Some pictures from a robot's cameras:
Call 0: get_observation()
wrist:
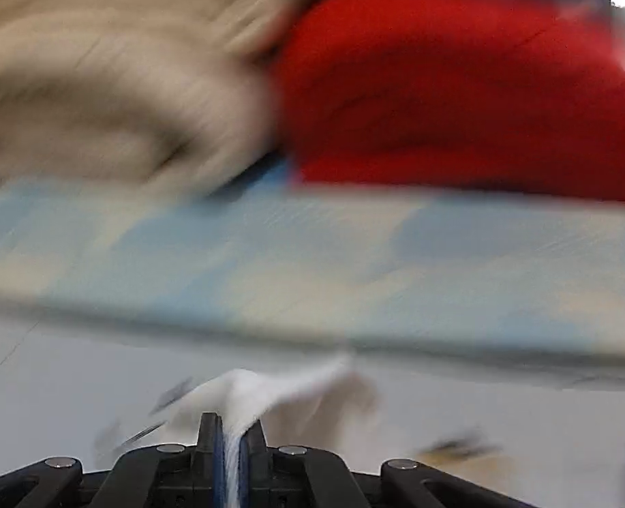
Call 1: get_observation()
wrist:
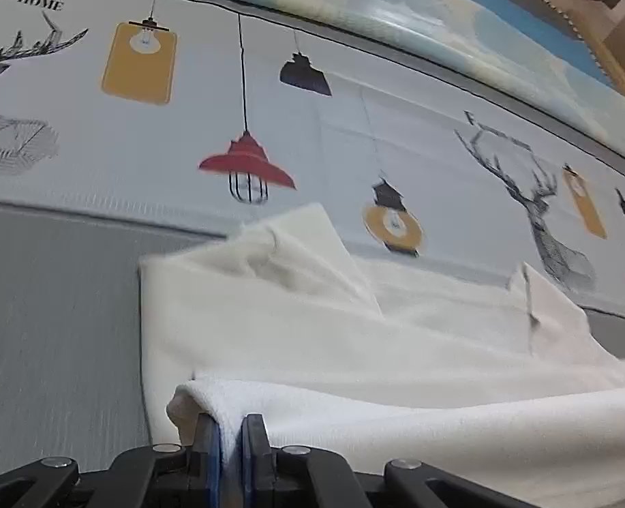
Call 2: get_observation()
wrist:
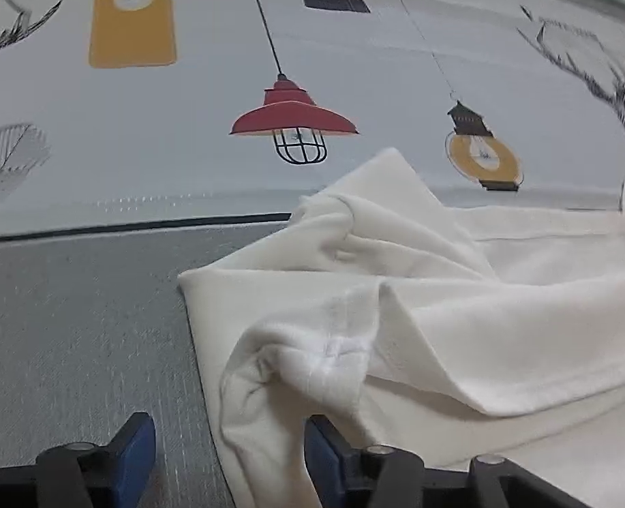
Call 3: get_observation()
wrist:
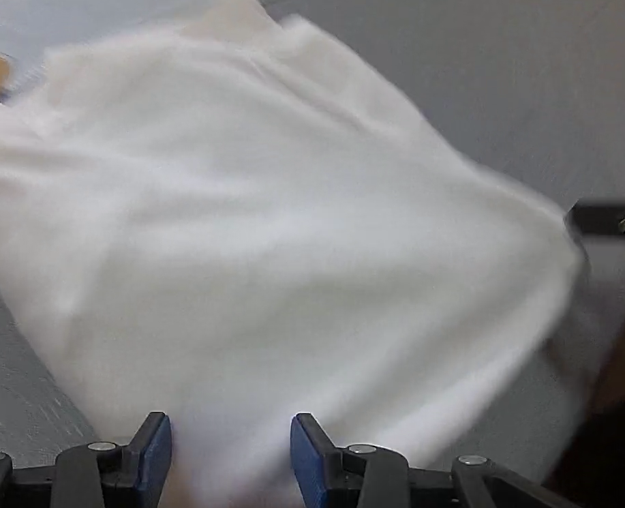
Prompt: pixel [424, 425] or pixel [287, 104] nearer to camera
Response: pixel [424, 425]

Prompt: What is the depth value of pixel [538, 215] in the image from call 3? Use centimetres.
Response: 22.5

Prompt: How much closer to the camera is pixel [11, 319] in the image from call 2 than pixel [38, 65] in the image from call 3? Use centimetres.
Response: 4.8

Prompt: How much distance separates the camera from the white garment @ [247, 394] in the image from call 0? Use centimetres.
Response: 15.7

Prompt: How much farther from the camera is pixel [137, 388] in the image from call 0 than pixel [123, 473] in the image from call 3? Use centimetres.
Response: 27.3

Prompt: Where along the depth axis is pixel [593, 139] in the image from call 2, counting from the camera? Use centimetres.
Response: 39.2

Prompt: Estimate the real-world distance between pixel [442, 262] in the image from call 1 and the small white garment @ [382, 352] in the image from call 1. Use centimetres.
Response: 13.8

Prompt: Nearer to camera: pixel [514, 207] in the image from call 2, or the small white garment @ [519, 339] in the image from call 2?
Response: small white garment @ [519, 339] in the image from call 2

